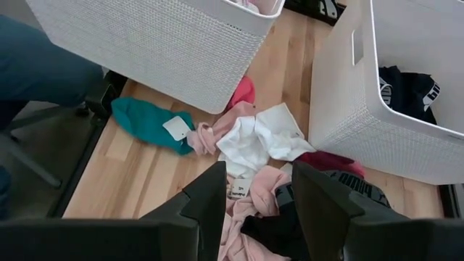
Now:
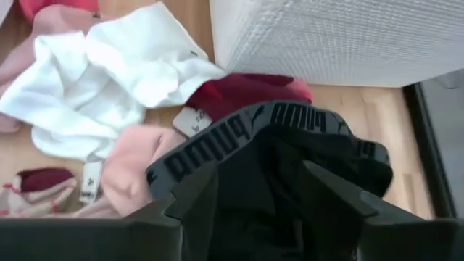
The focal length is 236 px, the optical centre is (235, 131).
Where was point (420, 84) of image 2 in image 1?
[452, 186]
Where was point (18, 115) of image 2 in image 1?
[221, 148]
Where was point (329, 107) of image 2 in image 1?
[376, 184]
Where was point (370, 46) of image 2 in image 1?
[404, 154]
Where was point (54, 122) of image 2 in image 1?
[232, 155]
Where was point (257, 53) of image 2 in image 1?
[337, 144]
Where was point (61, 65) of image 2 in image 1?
[242, 130]
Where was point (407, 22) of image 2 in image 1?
[422, 148]
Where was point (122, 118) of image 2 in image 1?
[257, 160]
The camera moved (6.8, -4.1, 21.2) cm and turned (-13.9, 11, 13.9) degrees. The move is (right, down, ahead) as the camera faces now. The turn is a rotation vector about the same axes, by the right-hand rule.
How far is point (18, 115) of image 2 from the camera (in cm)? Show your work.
Same point in image 1: (221, 148)
Lens distortion: small
Without the rotation = (221, 148) rotated by (13.9, -11, -13.9) degrees = (172, 99)
Parallax in x = 172 - 18 = 154 px
Pixels from centre = 172 - 235 = -63 px
Depth = (focal length · move right - pixels from centre · move ahead) / parallax = (236 · 6.8 - (-63) · 21.2) / 154 = (1604.8 - (-1335.6)) / 154 = 2940.4 / 154 = 19.1 cm
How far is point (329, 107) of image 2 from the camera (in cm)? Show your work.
Same point in image 1: (376, 184)
Lens distortion: small
Without the rotation = (376, 184) rotated by (13.9, -11, -13.9) degrees = (321, 98)
Parallax in y = 98 - 107 = -9 px, too small to triangulate
Depth ≈ 33.8 cm
